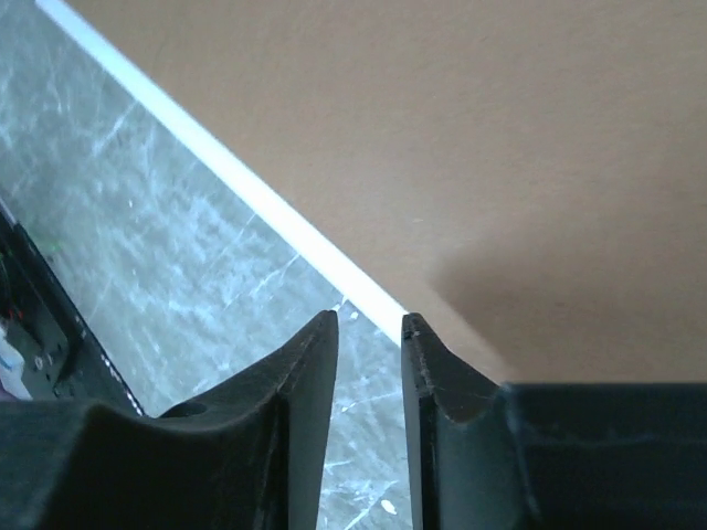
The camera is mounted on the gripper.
Operator: What's the straight distance from the board located at (x=573, y=133) over to the spot at (x=132, y=135)? Use a full sentence.
Robot: In the real scene, the board located at (x=573, y=133) and the spot at (x=132, y=135) are separated by 10.0 inches, point to point.
Operator: Estimate the real-world distance between the spot at (x=450, y=216) and the spot at (x=376, y=363). Use a full sentence.
Robot: As the crow flies, the spot at (x=450, y=216) to the spot at (x=376, y=363) is 3.2 inches.
Operator: Quick one: the board located at (x=573, y=133) nearer the lens than the spot at (x=24, y=372)? True or false?
Robot: True.
Operator: In terms of distance from the camera, by what margin does the spot at (x=132, y=135) exceed the spot at (x=323, y=173)? Use a full sentence.
Robot: The spot at (x=132, y=135) is more remote from the camera than the spot at (x=323, y=173) by 3.6 inches.
